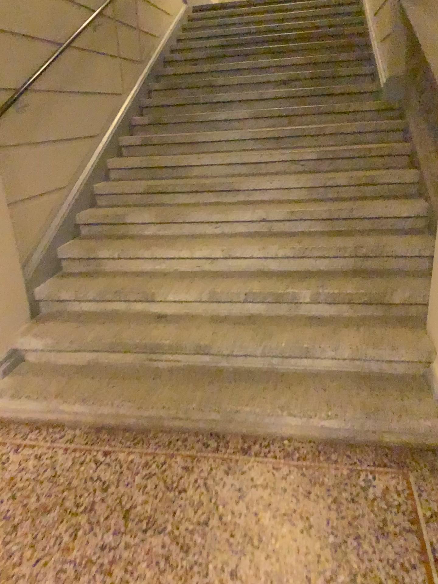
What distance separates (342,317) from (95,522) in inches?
59.5

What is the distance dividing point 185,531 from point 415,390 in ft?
3.85

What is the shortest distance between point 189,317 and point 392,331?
105 centimetres

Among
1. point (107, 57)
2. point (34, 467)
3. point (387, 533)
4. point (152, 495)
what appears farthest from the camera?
point (107, 57)

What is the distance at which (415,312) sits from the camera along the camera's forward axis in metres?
2.49

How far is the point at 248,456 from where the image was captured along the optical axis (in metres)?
2.08

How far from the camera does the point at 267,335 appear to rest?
8.02 ft

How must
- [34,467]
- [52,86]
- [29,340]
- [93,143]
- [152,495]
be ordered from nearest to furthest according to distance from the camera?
1. [152,495]
2. [34,467]
3. [29,340]
4. [52,86]
5. [93,143]

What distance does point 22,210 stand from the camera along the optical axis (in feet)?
9.40

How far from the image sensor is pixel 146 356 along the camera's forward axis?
254 centimetres

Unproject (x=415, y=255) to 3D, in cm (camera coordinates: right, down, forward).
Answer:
(113, -17, 276)

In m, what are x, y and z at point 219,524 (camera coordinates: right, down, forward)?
(0.00, 0.86, 1.74)

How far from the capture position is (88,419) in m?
2.25

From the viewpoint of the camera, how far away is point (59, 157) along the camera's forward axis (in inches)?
129

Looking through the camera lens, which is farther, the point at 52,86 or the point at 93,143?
the point at 93,143

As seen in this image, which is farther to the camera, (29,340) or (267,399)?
(29,340)

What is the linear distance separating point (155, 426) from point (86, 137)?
2.39 metres

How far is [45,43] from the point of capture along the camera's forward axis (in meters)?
3.09

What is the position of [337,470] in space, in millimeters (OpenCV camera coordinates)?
(485, 748, 1963)

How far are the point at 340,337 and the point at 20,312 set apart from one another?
1.79m

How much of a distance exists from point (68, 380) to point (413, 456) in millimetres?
1649

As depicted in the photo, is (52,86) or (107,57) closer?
(52,86)

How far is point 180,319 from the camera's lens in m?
2.65
